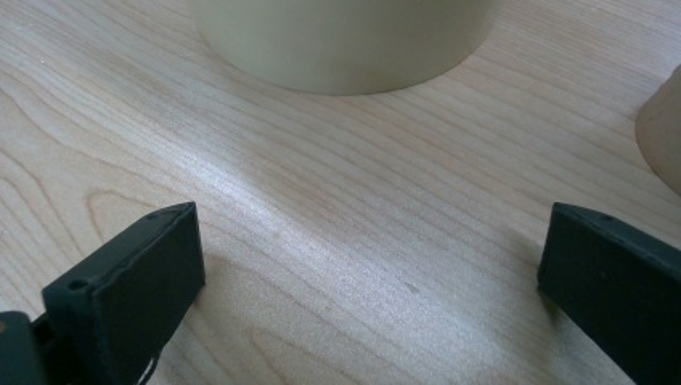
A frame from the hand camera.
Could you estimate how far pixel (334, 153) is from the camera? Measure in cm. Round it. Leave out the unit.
12
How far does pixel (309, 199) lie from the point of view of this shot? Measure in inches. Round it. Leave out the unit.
4
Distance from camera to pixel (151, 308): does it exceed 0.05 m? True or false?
true
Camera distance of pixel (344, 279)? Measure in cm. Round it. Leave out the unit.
10
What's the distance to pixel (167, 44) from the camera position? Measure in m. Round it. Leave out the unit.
0.14
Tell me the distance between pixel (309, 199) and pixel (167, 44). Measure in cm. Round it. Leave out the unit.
9
